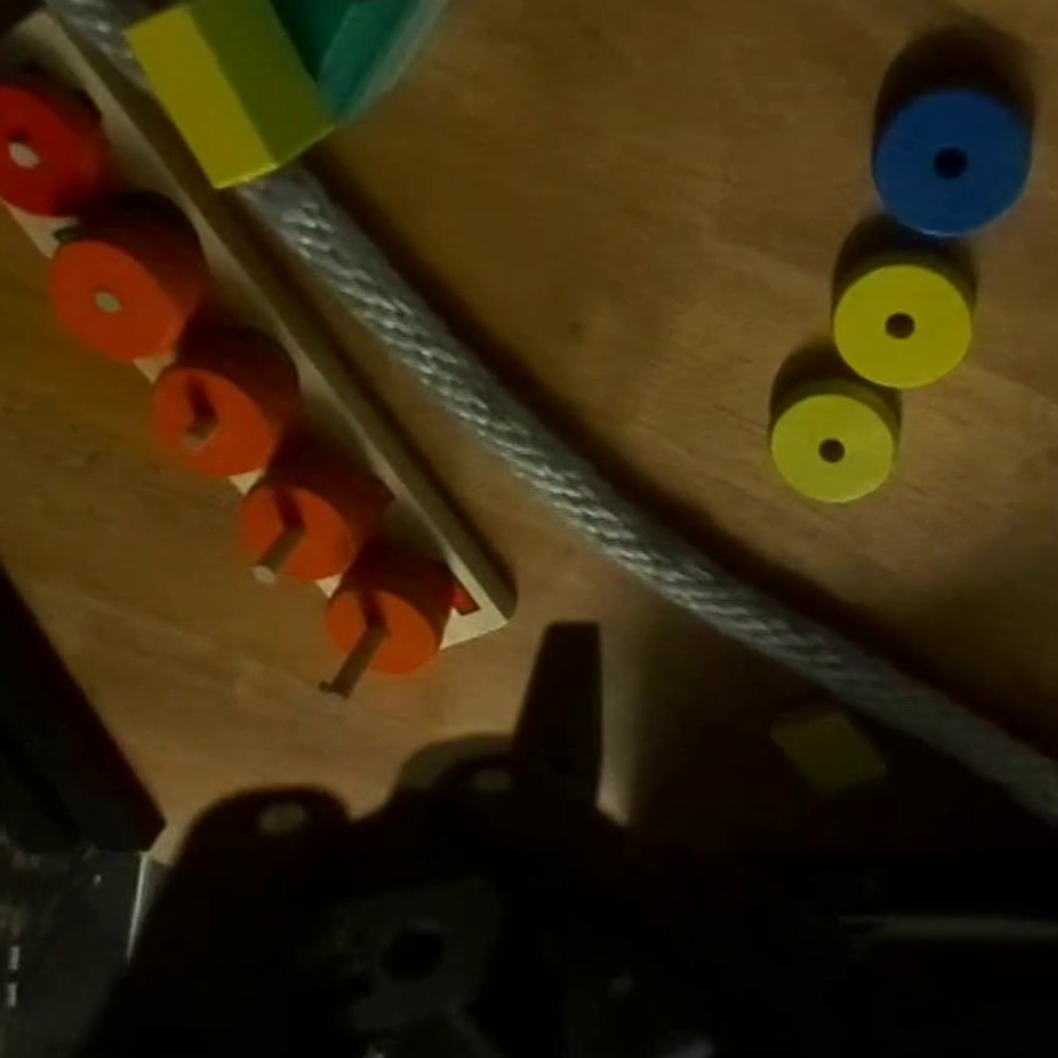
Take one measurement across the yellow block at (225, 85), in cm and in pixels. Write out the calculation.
Real size ≈ 2.9 cm
Opposite edges: (171, 115), (295, 48)
Size in pixels = √((295 − 171)² + (115 − 48)²) = 141 px
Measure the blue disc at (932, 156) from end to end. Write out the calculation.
Real size ≈ 3.6 cm
Opposite edges: (878, 138), (1023, 186)
Size in pixels = √((1023 − 878)² + (186 − 138)²) = 153 px
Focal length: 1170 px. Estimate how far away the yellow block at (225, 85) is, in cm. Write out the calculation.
Depth = focal length × real size ÷ size in pixels = 1170 × 2.9 ÷ 141 = 24.1 cm
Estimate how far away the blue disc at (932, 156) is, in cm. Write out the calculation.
Depth = focal length × real size ÷ size in pixels = 1170 × 3.6 ÷ 153 = 27.5 cm
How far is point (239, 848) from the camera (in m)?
0.102
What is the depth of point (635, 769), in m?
0.429
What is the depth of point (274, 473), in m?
0.345
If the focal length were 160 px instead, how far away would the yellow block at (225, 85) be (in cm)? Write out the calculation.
Depth = focal length × real size ÷ size in pixels = 160 × 2.9 ÷ 141 = 3.3 cm
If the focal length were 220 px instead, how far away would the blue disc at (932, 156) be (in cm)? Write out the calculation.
Depth = focal length × real size ÷ size in pixels = 220 × 3.6 ÷ 153 = 5.2 cm
